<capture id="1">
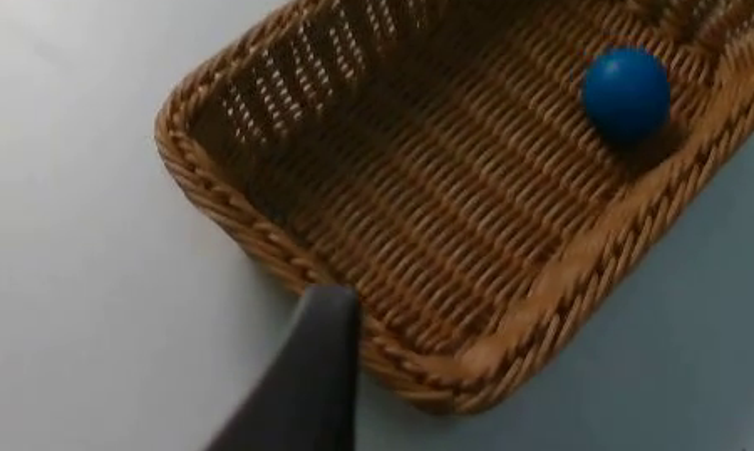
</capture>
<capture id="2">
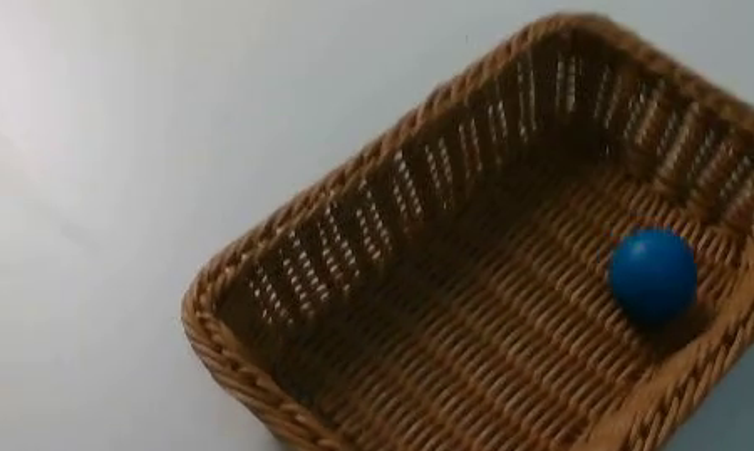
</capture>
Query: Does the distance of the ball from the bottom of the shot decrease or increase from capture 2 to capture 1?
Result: increase
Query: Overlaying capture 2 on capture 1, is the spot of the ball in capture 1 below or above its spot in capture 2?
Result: above
